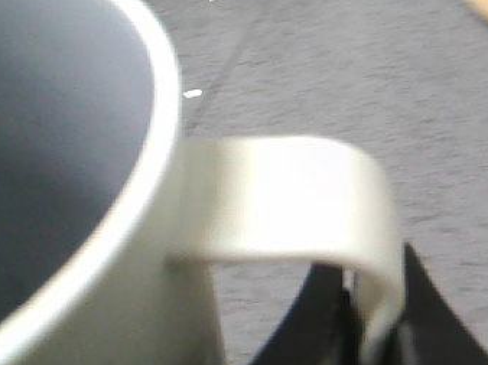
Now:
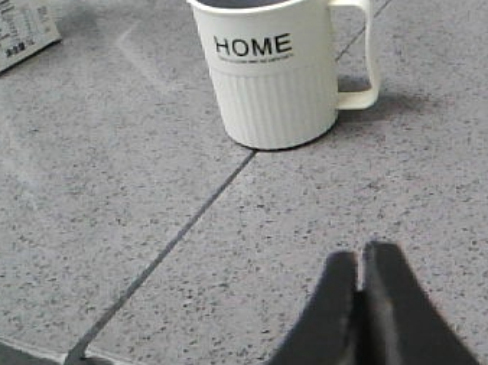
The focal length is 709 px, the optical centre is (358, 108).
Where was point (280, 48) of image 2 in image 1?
out of view
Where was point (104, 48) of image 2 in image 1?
out of view
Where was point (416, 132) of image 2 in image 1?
out of view
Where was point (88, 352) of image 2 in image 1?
out of view
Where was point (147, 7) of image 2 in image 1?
out of view
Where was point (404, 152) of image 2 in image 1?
out of view
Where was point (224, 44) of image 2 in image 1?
out of view
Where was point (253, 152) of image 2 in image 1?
out of view
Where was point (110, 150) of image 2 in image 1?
out of view
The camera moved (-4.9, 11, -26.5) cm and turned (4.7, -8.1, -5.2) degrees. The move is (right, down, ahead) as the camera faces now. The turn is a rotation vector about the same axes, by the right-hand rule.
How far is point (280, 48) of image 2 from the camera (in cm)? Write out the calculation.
Same point in image 1: out of view, so can't triangulate
Depth ~ 39.9 cm
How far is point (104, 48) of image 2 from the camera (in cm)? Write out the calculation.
Same point in image 1: out of view, so can't triangulate
Depth ~ 58.9 cm
